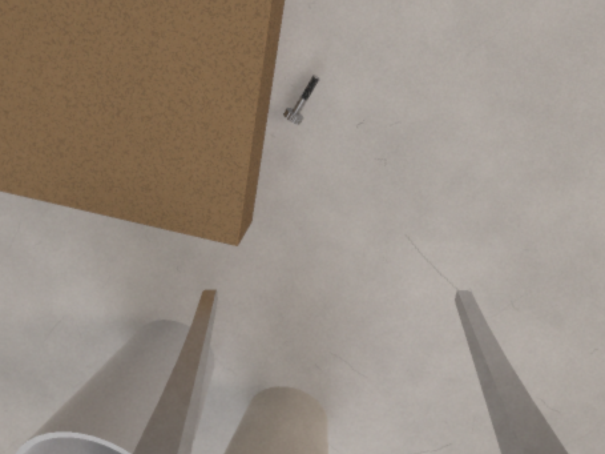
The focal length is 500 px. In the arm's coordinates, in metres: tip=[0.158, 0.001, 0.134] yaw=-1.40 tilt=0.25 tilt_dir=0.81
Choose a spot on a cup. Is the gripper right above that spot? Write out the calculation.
Cup: pixel (101, 418)
Where the gripper would land: (356, 174)
Error right in the image ~ -0.103 m
Error up in the image ~ -0.091 m
Image right, in the arm's axes = (cos(yaw), sin(yaw)) = (cos(-1.40), sin(-1.40)) = (0.170, -0.985)
Image up, in the arm's axes = (-sin(yaw), cos(yaw)) = (0.985, 0.170)
Move = error right * image right + error up * image up = -0.103 * (0.170, -0.985) + (-0.091) * (0.985, 0.170) = (-0.107, 0.086) m
Goal = tip + move = (0.158, 0.001) + (-0.107, 0.086) = (0.051, 0.087) m
Distance to move = sqrt((-0.107)**2 + 0.086**2) = 0.137 m
Lined up (within 0.02 m)? 0.137 >= 0.02, so no
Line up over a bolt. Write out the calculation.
Bolt: pixel (301, 103)
Where the gripper would land: (356, 174)
Error right in the image ~ -0.026 m
Error up in the image ~ 0.036 m
Image right, in the arm's axes = (cos(yaw), sin(yaw)) = (cos(-1.40), sin(-1.40)) = (0.170, -0.985)
Image up, in the arm's axes = (-sin(yaw), cos(yaw)) = (0.985, 0.170)
Move = error right * image right + error up * image up = -0.026 * (0.170, -0.985) + 0.036 * (0.985, 0.170) = (0.031, 0.032) m
Goal = tip + move = (0.158, 0.001) + (0.031, 0.032) = (0.189, 0.033) m
Distance to move = sqrt(0.031**2 + 0.032**2) = 0.045 m
Lined up already (within 0.02 m)? 0.045 >= 0.02, so no
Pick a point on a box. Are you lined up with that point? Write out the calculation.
Box: pixel (85, 39)
Where the gripper would land: (356, 174)
Error right in the image ~ -0.117 m
Error up in the image ~ 0.065 m
Image right, in the arm's axes = (cos(yaw), sin(yaw)) = (cos(-1.40), sin(-1.40)) = (0.170, -0.985)
Image up, in the arm's axes = (-sin(yaw), cos(yaw)) = (0.985, 0.170)
Move = error right * image right + error up * image up = -0.117 * (0.170, -0.985) + 0.065 * (0.985, 0.170) = (0.044, 0.126) m
Goal = tip + move = (0.158, 0.001) + (0.044, 0.126) = (0.202, 0.127) m
Distance to move = sqrt(0.044**2 + 0.126**2) = 0.133 m
Lined up (within 0.02 m)? 0.133 >= 0.02, so no
